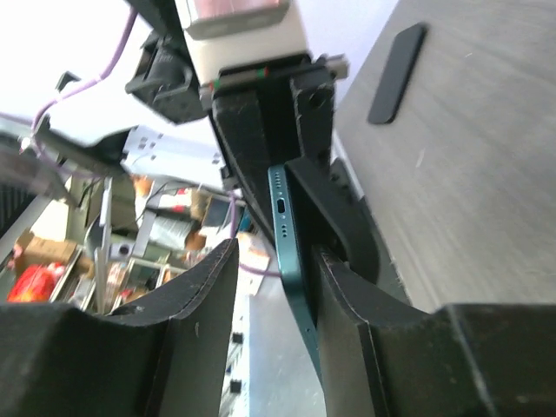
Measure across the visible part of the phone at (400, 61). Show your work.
Actual size ≈ 14.8 cm
Endpoints: (378, 123), (414, 25)
Size in pixels = √((414 − 378)² + (123 − 25)²) = 104 px
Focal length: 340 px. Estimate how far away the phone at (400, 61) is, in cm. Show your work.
Distance from the camera = focal length × actual size / size in pixels = 340 × 14.8 / 104 = 48.4 cm
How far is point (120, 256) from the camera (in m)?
0.84
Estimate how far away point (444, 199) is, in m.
0.35
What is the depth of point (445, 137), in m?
0.38
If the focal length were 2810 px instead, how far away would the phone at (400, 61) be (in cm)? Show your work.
Distance from the camera = focal length × actual size / size in pixels = 2810 × 14.8 / 104 = 399.9 cm
